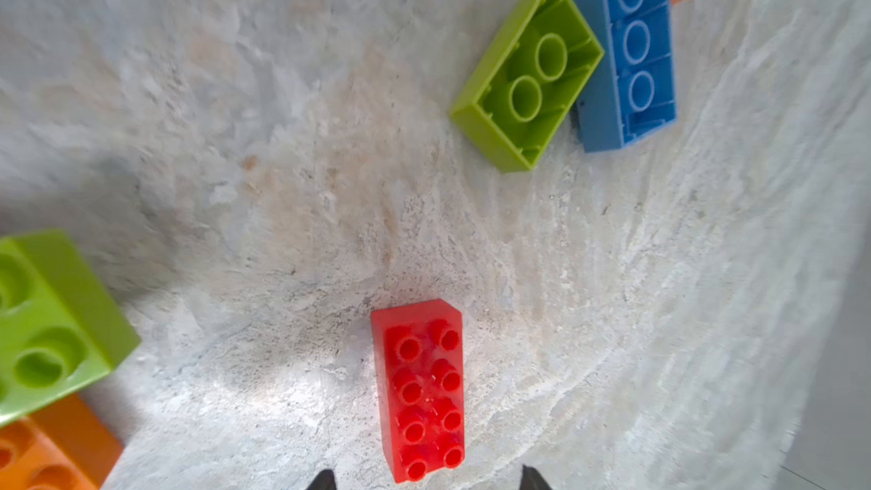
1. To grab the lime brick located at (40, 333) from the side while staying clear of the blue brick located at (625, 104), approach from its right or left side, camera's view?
left
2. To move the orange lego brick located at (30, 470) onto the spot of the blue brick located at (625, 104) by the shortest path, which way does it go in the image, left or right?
right
